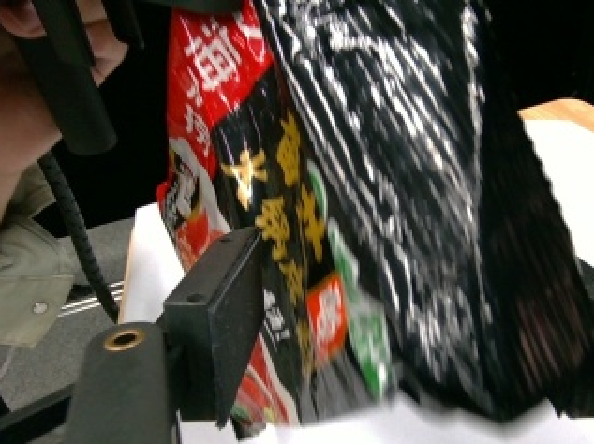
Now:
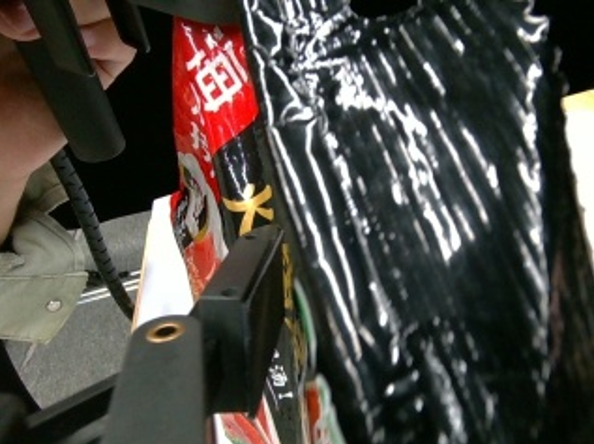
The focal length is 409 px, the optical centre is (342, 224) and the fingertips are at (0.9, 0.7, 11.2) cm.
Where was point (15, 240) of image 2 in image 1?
[1, 244]
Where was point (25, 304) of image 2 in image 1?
[12, 306]
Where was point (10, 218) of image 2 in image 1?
out of view
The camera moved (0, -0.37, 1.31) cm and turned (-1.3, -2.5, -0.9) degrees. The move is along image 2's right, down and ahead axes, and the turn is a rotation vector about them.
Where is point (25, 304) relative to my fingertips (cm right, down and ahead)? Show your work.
In image 1: (12, 306)
Lens distortion: small
Without the rotation = (12, 306) rotated by (1.3, 2.5, 0.9) degrees = (41, 289)
Parallax in x = 41 − 25 = 16 px
Pixels from centre = 41 − 342 = -301 px
Depth = (focal length × move right − pixels from centre × move ahead) ÷ parallax = (409 × 0 − (-301) × 1.31) ÷ 16 = (0 − (-394.31)) ÷ 16 = 394.31 ÷ 16 = 24.6 cm
Right of the camera ≈ -19.3 cm
Down from the camera ≈ 4.9 cm
From the fingertips = (right, down, depth) − fingertips = (-19.3, 4.9, 24.6) − (0.9, 0.7, 11.2) = (-20.2, 4.2, 13.4) cm
Would closing now pinch that exact spot? no
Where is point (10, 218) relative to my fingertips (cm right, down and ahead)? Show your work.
In image 1: out of view, so can't triangulate
Estimated depth ≈ 23.7 cm
Right of the camera ≈ -19.5 cm
Down from the camera ≈ -0.4 cm
From the fingertips = (right, down, depth) − fingertips = (-19.5, -0.4, 23.7) − (0.9, 0.7, 11.2) = (-20.4, -1.1, 12.5) cm
Would closing now pinch that exact spot? no
